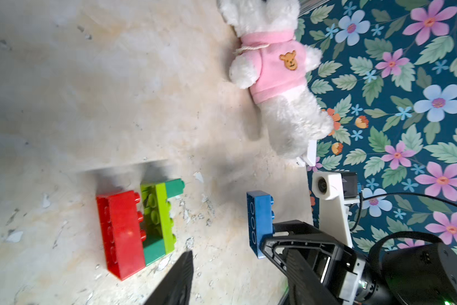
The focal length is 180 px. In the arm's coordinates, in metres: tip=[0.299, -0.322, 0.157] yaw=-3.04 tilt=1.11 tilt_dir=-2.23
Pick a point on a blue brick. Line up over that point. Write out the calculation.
Blue brick: pixel (260, 201)
Going straight down, the gripper lands at: (139, 237)
Error right in the picture ~ 0.081 m
Error up in the picture ~ 0.028 m
Picture right, in the arm's axes = (cos(yaw), sin(yaw)) = (cos(-3.04), sin(-3.04)) = (-0.995, -0.101)
Picture up, in the arm's axes = (-sin(yaw), cos(yaw)) = (0.101, -0.995)
Move = error right * picture right + error up * picture up = 0.081 * (-0.995, -0.101) + 0.028 * (0.101, -0.995) = (-0.078, -0.036) m
Target = tip + move = (0.299, -0.322) + (-0.078, -0.036) = (0.221, -0.358) m
Distance to move = sqrt((-0.078)**2 + (-0.036)**2) = 0.086 m
Lined up before moving (within 0.02 m)? 0.086 >= 0.02, so no
